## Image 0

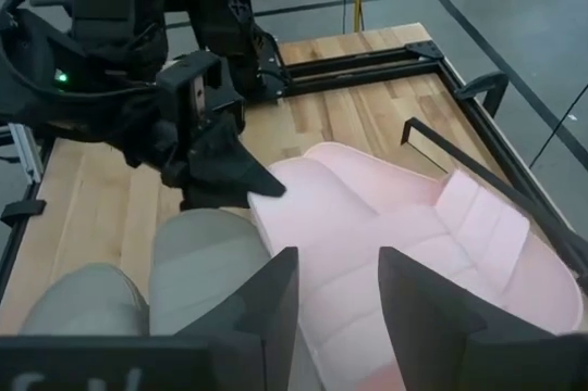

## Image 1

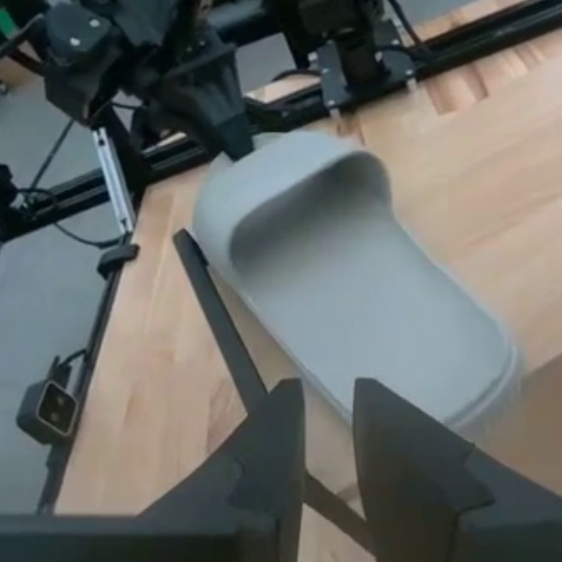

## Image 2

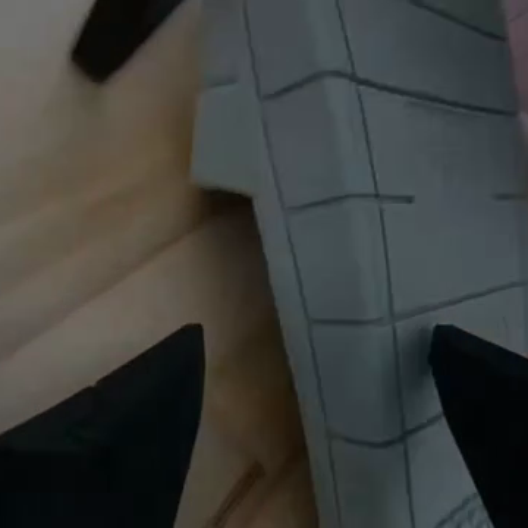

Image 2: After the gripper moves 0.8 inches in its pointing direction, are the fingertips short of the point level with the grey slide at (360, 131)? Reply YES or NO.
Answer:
NO
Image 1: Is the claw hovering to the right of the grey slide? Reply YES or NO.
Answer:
NO
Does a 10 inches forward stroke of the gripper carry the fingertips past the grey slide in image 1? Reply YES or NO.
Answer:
YES
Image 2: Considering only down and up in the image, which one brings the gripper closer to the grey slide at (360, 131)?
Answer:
Up
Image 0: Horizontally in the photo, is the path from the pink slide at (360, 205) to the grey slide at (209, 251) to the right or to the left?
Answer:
Left
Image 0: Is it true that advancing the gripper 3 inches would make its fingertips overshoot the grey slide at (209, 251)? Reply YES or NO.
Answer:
NO
